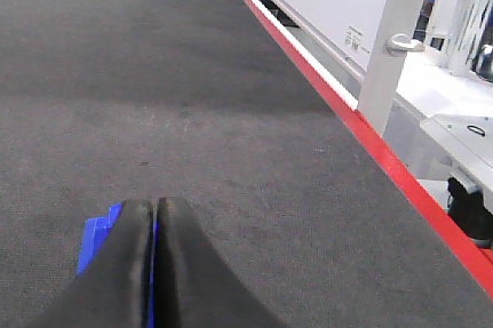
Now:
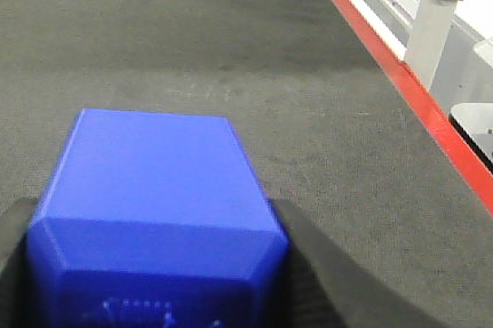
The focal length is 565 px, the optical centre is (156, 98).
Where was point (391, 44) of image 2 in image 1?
[345, 96]
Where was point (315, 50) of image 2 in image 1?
[272, 95]
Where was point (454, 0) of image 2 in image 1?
[404, 51]
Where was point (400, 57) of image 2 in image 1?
[354, 107]
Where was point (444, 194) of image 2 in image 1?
[399, 224]
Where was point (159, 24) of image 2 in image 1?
[121, 64]
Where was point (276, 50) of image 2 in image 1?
[235, 93]
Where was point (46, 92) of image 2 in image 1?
[1, 112]
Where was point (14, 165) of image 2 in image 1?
out of view
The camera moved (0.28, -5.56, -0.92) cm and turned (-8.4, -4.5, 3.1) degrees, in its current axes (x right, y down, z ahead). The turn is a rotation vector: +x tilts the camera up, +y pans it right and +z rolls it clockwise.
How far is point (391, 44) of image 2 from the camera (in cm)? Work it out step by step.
In image 1: (345, 96)
Lens distortion: small
With the camera's turn undone = (345, 96) rotated by (8.4, 4.5, -3.1) degrees = (396, -1)
Shift in y = -1 − 44 = -45 px
Pixels from centre = -1 − 98 = -99 px
Depth = (focal length × move down − pixels from centre × move ahead) / shift = (565 × (-5.56) − (-99) × (-0.92)) / (-45) = (-3141.4 − 91.08) / (-45) = -3232.48 / (-45) = 71.8 cm
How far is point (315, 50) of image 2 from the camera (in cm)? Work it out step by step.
In image 1: (272, 95)
Lens distortion: small
With the camera's turn undone = (272, 95) rotated by (8.4, 4.5, -3.1) degrees = (318, 3)
Shift in y = 3 − 50 = -47 px
Pixels from centre = 3 − 98 = -95 px
Depth = (focal length × move down − pixels from centre × move ahead) / shift = (565 × (-5.56) − (-95) × (-0.92)) / (-47) = (-3141.4 − 87.4) / (-47) = -3228.8 / (-47) = 68.7 cm
